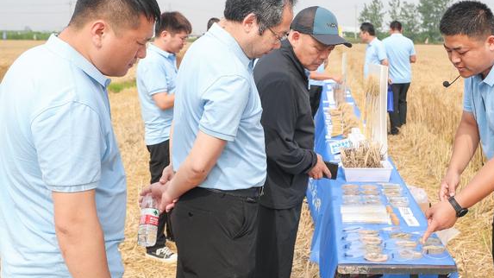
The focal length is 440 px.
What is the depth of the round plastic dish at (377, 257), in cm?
220.5
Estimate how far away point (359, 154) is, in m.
3.498
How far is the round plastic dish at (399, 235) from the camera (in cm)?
247.3
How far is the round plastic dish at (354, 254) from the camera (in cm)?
227.2
